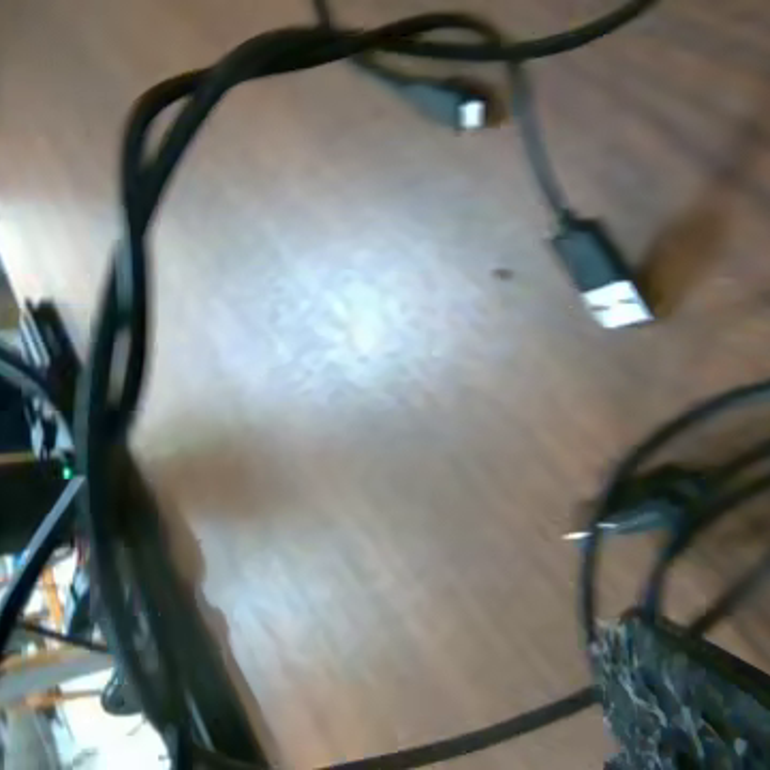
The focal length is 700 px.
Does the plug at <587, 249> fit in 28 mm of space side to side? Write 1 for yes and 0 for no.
1
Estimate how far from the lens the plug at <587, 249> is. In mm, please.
Somewhere near 183 mm.
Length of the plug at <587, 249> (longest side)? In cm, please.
About 3.3 cm, I think.
